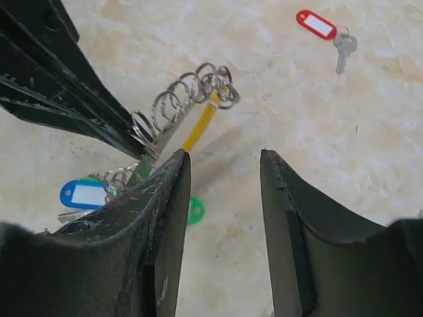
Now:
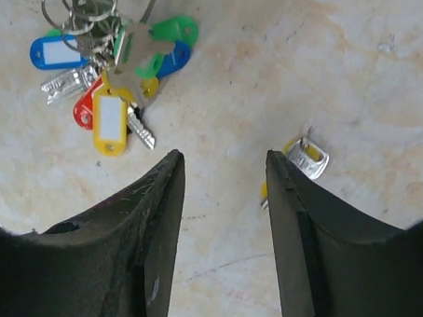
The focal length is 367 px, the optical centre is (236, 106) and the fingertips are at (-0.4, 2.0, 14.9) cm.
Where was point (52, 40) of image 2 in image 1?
[86, 184]
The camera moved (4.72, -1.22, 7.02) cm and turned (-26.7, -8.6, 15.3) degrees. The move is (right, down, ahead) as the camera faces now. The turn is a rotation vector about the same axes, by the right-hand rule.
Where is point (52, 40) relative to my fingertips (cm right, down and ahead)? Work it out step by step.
In image 1: (86, 184)
Lens distortion: small
Without the rotation = (86, 184) rotated by (26.7, 8.6, -15.3) degrees = (150, 40)
Disparity in x = 150 - 52 = 98 px
Pixels from centre = 150 - 236 = -86 px
Depth = (focal length * move right - pixels from centre * move ahead) / disparity = (367 * 4.72 - (-86) * 7.02) / 98 = (1732.24 - (-603.72)) / 98 = 2335.96 / 98 = 23.8 cm
Right of the camera ~ -12.1 cm
Down from the camera ~ -4.3 cm
Offset = (right, down, depth) - fingertips = (-12.1, -4.3, 23.8) - (-0.4, 2.0, 14.9) = (-11.7, -6.3, 8.9) cm
Between the fingers? no
